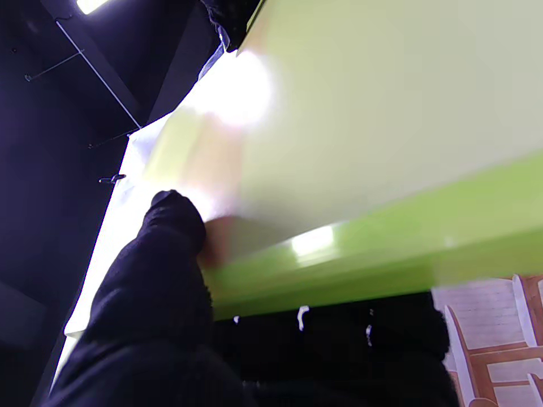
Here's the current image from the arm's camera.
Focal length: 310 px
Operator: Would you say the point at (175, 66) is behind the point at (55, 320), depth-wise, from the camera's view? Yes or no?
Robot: Yes
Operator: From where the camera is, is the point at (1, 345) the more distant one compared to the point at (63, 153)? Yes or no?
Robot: No
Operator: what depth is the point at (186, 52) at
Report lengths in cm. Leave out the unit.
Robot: 375
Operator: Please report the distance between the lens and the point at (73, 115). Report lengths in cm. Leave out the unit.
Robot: 310
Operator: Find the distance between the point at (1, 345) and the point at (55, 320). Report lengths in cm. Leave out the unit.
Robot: 39
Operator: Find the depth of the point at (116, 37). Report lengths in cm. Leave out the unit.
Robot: 324
